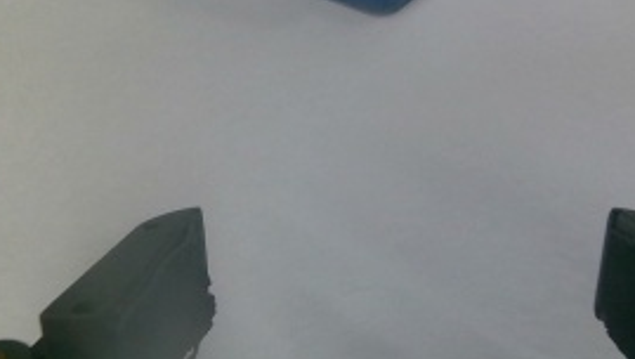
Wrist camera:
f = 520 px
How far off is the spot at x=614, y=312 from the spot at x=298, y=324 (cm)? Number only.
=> 7.8
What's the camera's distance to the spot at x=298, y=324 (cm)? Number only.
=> 13.6
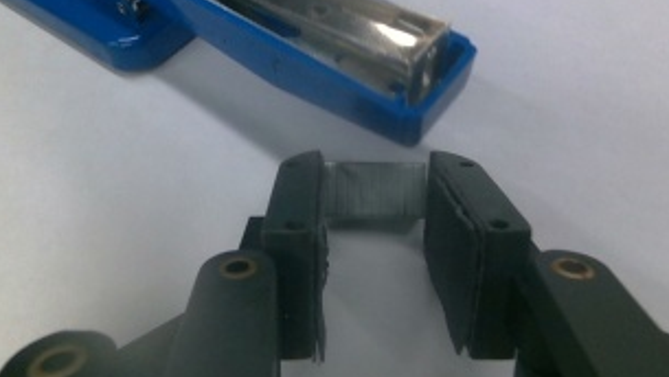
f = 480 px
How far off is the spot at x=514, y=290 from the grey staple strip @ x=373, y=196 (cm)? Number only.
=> 3.4
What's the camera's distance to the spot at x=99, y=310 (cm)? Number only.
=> 10.6
